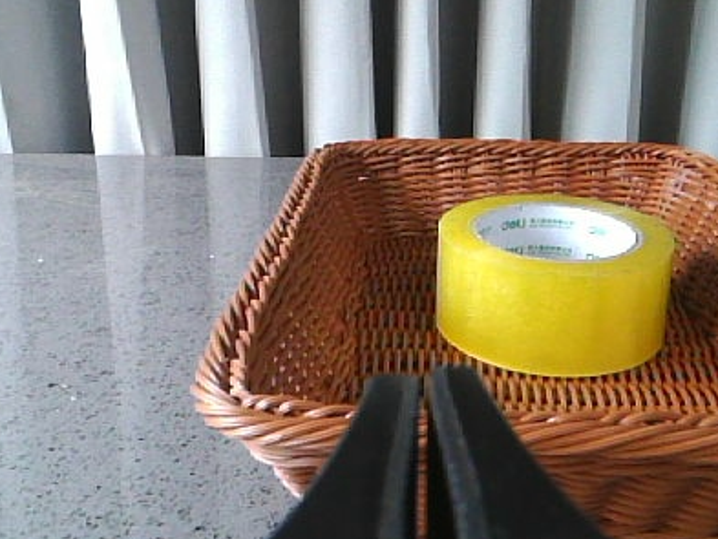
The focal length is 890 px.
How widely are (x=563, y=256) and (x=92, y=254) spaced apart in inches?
11.59

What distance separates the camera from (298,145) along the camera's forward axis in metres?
0.818

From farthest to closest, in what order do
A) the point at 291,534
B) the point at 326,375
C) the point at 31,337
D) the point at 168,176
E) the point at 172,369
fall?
the point at 168,176, the point at 31,337, the point at 172,369, the point at 326,375, the point at 291,534

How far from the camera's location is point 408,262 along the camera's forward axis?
0.525 metres

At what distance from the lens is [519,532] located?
0.075 meters

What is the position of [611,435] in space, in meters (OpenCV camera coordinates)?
(0.070, 0.046, 0.246)

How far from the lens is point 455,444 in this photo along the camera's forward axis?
93 mm

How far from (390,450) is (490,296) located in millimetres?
302

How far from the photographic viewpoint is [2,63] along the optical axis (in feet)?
2.510

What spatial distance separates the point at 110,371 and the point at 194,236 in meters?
0.181

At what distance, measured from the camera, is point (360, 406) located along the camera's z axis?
10.4 cm

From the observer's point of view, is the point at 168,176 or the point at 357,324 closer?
the point at 357,324

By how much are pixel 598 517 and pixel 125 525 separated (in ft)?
0.537

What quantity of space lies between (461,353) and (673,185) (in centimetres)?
20.6

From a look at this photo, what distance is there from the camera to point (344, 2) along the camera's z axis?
737 mm

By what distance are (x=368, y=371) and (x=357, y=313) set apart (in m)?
0.059

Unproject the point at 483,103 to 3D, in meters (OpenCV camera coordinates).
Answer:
(0.107, -0.144, 0.763)

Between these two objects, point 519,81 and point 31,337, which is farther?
point 519,81

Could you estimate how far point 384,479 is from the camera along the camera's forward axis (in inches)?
3.37

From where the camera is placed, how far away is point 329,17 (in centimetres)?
74.4

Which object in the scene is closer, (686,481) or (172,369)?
(686,481)

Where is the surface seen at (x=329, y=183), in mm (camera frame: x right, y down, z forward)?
(-17, -49, 510)

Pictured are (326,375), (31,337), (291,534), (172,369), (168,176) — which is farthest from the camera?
(168,176)
